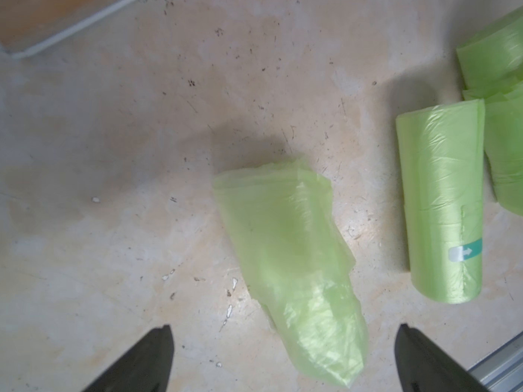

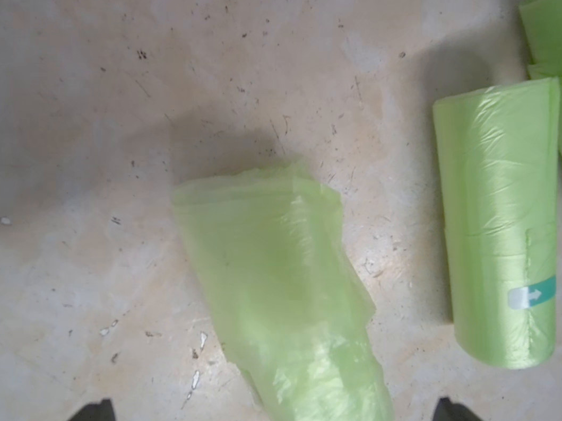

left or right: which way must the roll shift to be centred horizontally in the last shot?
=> left
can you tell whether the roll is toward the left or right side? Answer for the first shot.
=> right
